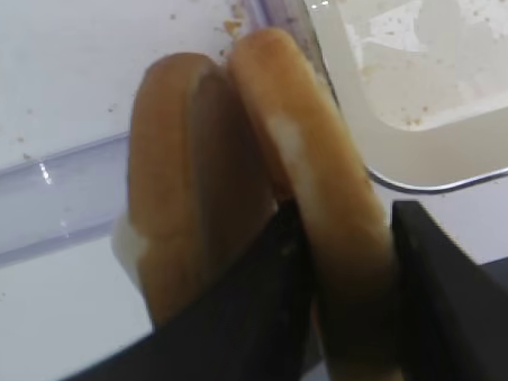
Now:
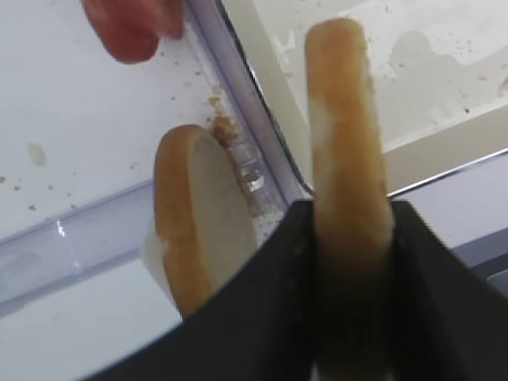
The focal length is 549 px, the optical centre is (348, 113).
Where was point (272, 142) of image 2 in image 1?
hidden
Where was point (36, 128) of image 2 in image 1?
out of view
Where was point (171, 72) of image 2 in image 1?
out of view
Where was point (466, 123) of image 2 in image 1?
out of view
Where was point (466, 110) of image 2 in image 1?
out of view
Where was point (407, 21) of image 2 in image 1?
out of view
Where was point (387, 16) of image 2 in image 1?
out of view
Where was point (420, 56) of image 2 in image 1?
out of view
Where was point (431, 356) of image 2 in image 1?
on the gripper
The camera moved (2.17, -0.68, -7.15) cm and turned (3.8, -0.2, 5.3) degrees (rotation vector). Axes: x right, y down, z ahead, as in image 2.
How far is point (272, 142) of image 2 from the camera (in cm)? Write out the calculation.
In image 1: hidden, so can't triangulate
Estimated depth ≈ 25.3 cm
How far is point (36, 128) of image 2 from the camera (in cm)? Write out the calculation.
In image 1: out of view, so can't triangulate
Estimated depth ≈ 24.2 cm
